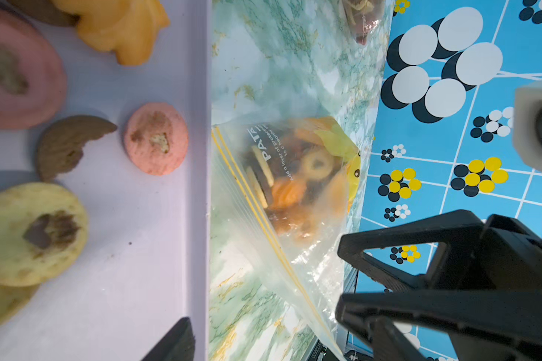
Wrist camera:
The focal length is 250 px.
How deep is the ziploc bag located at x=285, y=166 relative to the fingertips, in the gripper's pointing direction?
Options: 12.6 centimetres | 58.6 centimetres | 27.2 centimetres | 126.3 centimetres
12.6 centimetres
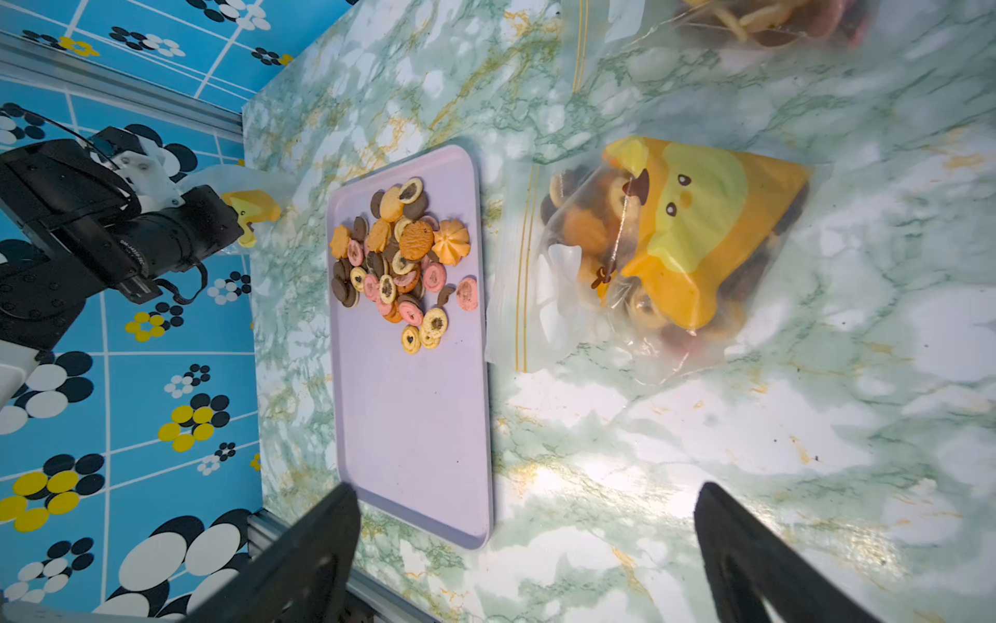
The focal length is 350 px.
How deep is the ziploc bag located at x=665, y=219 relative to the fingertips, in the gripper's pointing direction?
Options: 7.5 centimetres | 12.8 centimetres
12.8 centimetres
